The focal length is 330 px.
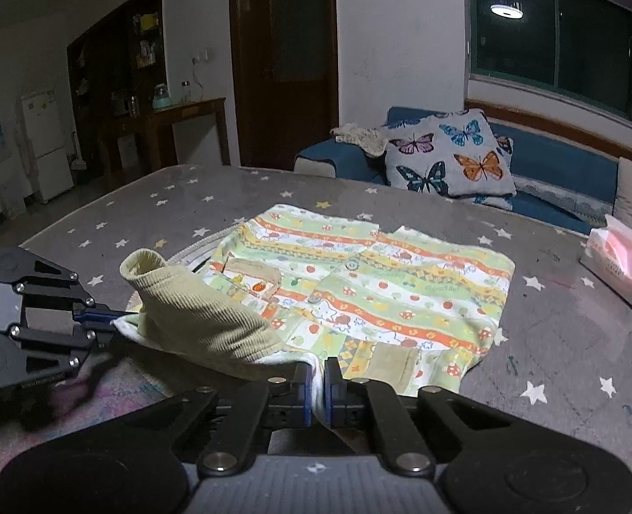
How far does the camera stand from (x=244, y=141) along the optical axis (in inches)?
95.76

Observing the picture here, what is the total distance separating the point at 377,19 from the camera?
61.70 inches

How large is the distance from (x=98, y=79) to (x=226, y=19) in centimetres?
231.5

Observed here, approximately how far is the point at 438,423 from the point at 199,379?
0.667ft

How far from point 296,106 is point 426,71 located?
99.6 centimetres

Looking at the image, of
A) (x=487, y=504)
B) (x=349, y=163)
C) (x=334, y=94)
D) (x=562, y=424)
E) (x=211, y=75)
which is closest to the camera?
(x=487, y=504)

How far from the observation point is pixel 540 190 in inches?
55.51

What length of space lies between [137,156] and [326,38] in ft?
9.792

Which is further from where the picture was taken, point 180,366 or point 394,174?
point 394,174

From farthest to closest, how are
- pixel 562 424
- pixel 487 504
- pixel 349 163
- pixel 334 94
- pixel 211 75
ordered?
pixel 211 75
pixel 334 94
pixel 349 163
pixel 562 424
pixel 487 504

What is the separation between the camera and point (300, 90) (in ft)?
7.152

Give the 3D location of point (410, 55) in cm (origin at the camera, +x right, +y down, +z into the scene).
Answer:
(54.1, -118.9, 161.0)

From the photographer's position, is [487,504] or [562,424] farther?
[562,424]

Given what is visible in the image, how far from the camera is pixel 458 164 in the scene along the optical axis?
1.338 meters

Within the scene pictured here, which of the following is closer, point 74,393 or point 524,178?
point 74,393

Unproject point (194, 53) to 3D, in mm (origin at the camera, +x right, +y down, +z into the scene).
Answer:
(-980, -1686, 2194)

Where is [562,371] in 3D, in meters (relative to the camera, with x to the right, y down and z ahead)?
(0.211, 0.092, 0.210)

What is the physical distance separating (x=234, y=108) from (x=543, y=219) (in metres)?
2.174

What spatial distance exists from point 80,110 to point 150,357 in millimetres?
4757

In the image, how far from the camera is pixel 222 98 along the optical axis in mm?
2274

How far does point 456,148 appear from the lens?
4.463ft

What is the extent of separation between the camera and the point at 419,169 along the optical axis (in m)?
1.383

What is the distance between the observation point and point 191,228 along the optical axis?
0.455 meters
